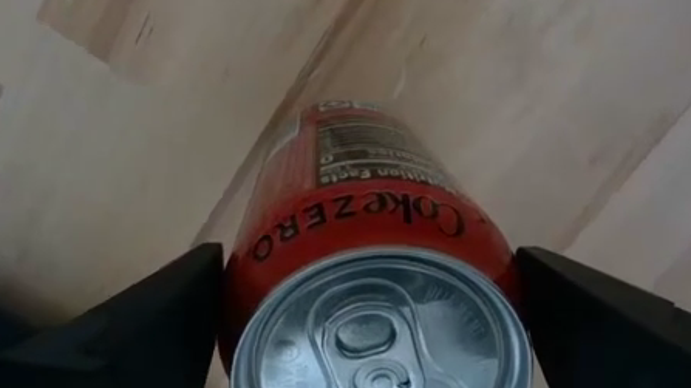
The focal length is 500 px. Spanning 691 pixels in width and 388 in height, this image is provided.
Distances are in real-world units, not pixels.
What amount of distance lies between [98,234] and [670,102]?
232 millimetres

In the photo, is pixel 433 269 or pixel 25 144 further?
pixel 25 144

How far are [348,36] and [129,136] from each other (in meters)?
0.092

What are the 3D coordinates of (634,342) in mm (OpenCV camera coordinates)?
(41, 21, 72)

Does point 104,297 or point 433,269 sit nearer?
point 433,269

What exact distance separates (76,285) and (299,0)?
0.151 m

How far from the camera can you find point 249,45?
179 millimetres

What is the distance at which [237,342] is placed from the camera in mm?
88

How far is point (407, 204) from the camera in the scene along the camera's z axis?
92 millimetres

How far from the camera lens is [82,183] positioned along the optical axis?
0.643 ft

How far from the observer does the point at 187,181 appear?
0.647ft

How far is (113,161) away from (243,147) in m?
0.052

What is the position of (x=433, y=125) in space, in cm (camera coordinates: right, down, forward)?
(3.4, -2.6, 19.2)

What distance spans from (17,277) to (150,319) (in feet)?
0.602

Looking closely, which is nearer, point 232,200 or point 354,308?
point 354,308

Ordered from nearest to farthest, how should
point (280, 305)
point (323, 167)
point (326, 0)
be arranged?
1. point (280, 305)
2. point (323, 167)
3. point (326, 0)

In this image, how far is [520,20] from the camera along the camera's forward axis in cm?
17.9

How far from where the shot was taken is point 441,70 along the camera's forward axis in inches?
7.25

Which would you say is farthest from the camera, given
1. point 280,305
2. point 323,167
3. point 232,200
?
point 232,200

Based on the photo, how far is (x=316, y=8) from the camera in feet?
0.573

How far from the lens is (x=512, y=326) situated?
9.0 cm

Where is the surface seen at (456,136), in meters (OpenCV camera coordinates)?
(0.043, -0.022, 0.194)

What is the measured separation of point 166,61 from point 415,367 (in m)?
0.142
